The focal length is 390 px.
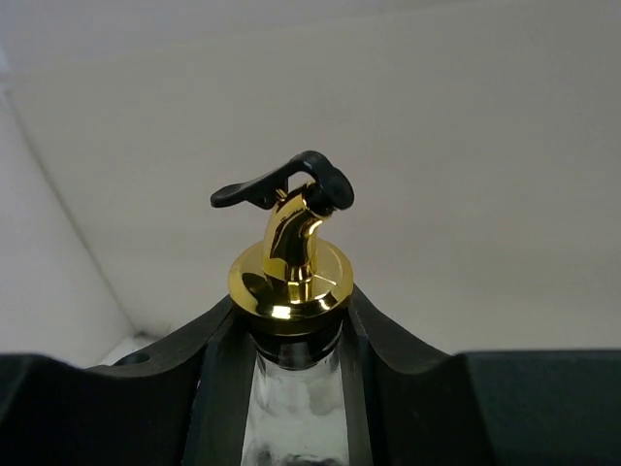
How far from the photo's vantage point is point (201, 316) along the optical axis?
10.3 centimetres

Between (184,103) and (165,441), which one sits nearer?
(165,441)

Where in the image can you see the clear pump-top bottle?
[289,277]

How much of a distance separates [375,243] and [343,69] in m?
0.225

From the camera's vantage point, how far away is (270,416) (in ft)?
0.413

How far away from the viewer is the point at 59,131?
0.638m

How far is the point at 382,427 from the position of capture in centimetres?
5.8

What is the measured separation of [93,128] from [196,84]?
227 millimetres

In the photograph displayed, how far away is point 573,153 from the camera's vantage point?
38.4 cm

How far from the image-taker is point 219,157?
21.47 inches

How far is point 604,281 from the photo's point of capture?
0.438 metres

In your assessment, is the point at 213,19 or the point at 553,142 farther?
the point at 213,19

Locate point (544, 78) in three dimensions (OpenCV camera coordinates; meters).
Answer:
(0.221, -0.150, 0.361)

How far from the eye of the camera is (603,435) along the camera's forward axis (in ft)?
0.097

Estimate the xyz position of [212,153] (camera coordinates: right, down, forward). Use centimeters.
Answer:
(-14.3, -11.7, 54.7)

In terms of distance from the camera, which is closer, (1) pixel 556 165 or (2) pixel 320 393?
(2) pixel 320 393

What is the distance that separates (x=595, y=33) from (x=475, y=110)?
4.36 inches

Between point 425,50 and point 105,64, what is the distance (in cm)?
43.6
